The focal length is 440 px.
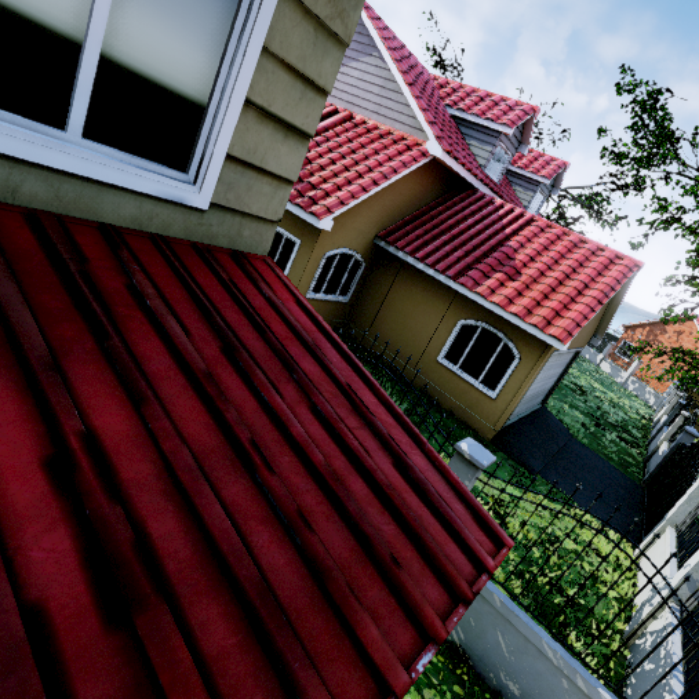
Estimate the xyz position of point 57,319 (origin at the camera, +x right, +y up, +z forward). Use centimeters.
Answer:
(-92, 10, 142)

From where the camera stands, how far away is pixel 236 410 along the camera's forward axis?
5.16 feet

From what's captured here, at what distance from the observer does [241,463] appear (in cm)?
141

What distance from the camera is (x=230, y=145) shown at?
7.18 ft

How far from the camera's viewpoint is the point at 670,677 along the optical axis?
5.35 metres

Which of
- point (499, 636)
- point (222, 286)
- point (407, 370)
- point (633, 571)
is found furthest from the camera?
point (407, 370)

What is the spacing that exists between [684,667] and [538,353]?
7059mm

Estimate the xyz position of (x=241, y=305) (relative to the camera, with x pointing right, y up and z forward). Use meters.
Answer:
(-0.51, 0.21, 2.11)

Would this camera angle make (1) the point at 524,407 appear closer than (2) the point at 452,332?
No

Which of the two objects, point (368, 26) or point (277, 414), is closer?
point (277, 414)

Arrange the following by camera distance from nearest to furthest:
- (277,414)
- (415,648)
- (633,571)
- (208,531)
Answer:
(208,531), (415,648), (277,414), (633,571)

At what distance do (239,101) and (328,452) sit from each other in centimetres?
167

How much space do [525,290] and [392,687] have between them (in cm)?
1177

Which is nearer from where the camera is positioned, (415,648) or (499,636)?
(415,648)

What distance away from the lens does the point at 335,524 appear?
1439 millimetres

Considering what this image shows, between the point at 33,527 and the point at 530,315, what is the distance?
1145cm

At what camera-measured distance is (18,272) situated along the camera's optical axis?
147 cm

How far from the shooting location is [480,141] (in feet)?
51.8

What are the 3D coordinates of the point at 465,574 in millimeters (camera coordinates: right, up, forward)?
(432, -831, 1619)

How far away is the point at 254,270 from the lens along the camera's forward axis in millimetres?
2472

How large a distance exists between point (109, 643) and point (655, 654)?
8.13m

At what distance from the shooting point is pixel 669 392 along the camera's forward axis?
29.1 metres

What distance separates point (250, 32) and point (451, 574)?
238 centimetres
